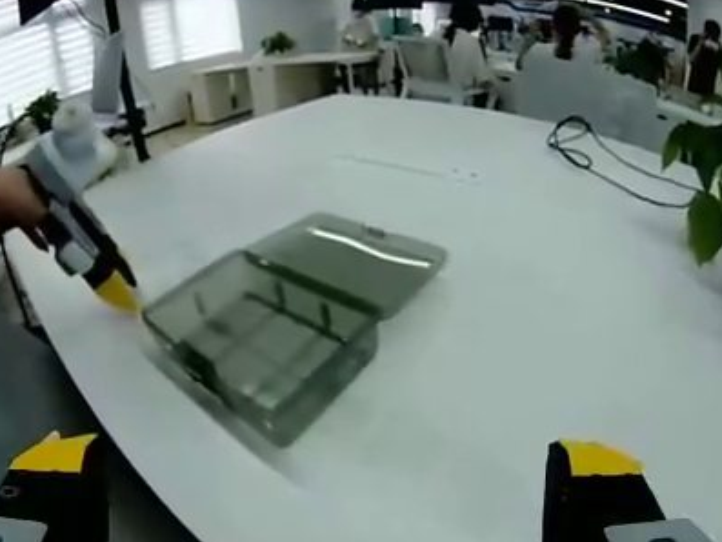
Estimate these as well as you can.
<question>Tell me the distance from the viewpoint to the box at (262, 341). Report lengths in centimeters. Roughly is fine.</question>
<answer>roughly 31 cm</answer>
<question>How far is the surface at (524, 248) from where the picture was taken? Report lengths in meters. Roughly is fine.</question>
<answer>roughly 0.42 m</answer>
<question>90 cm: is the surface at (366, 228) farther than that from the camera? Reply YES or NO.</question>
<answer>NO</answer>
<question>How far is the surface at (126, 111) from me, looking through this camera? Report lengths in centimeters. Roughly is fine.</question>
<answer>roughly 88 cm</answer>
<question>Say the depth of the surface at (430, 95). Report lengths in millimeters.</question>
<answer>roughly 2121 mm</answer>
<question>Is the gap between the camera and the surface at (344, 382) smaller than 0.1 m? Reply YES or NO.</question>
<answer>NO</answer>
